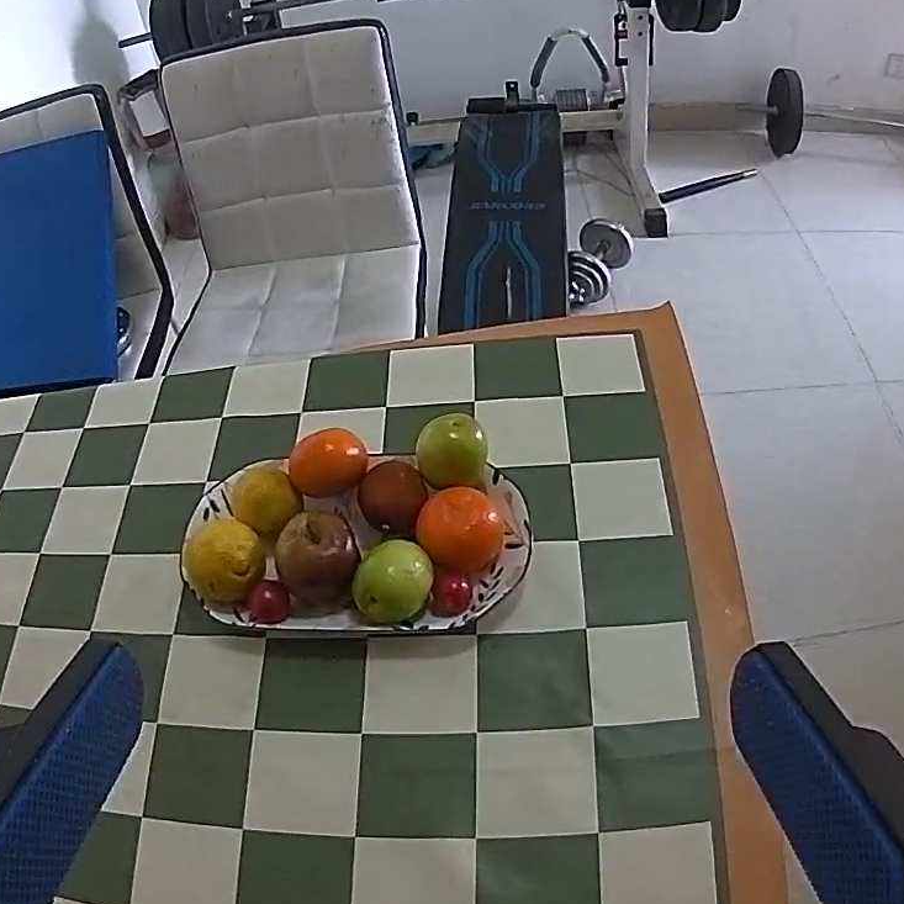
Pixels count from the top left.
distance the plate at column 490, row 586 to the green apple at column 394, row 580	76 millimetres
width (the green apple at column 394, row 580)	50 millimetres
